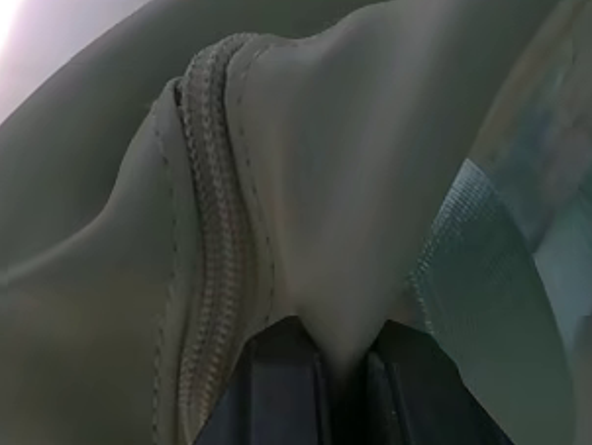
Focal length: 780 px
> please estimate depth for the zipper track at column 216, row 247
0.103 metres.
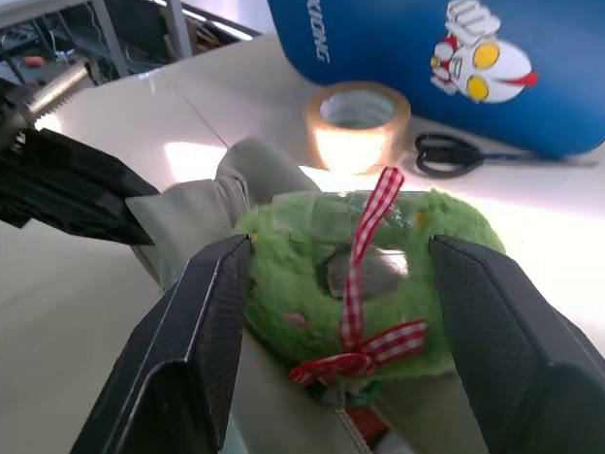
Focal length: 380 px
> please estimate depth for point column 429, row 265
0.103 metres.
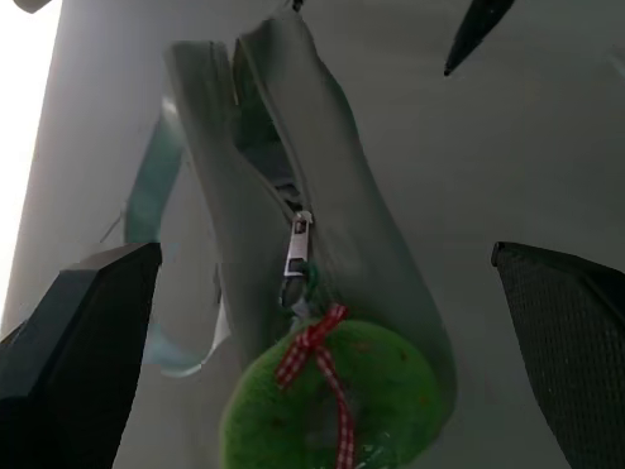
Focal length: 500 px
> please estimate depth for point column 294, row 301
0.180 metres.
